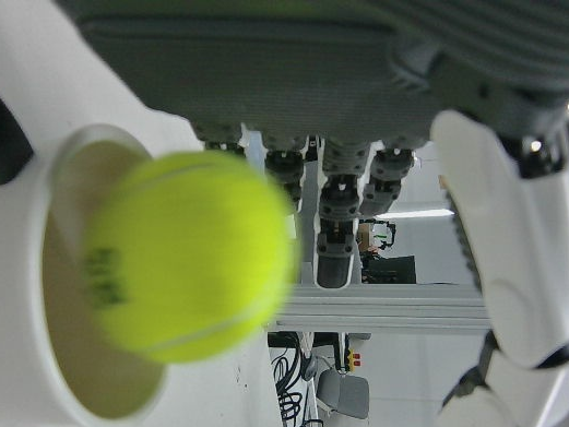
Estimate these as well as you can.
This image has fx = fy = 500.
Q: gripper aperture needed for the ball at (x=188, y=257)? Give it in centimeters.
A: 5.9 cm
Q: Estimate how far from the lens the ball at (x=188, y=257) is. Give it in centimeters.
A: 13.4 cm
